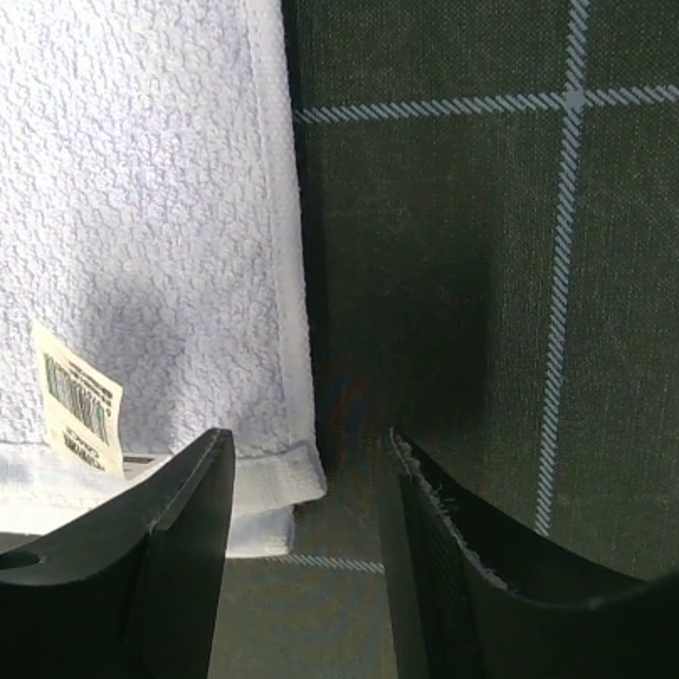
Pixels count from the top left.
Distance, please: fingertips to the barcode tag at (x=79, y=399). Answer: Around 2.1 inches to the barcode tag at (x=79, y=399).
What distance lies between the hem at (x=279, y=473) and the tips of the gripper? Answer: That's about 0.5 inches.
